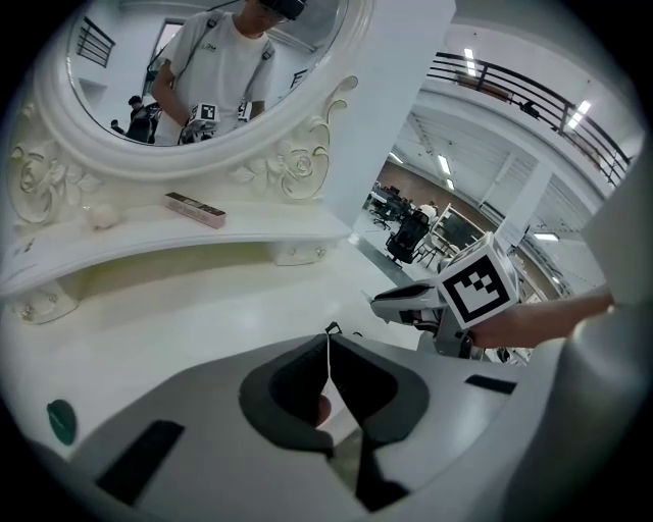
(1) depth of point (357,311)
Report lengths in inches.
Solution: Estimated at 11.7 in.
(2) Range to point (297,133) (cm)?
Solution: The depth is 24.6 cm.
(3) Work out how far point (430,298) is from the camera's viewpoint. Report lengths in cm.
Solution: Point (430,298) sits about 16.8 cm away.
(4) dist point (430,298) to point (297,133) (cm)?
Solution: They're about 35.7 cm apart.
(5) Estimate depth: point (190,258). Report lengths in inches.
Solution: I'd say 9.3 in.
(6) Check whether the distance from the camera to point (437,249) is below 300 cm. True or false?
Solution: False
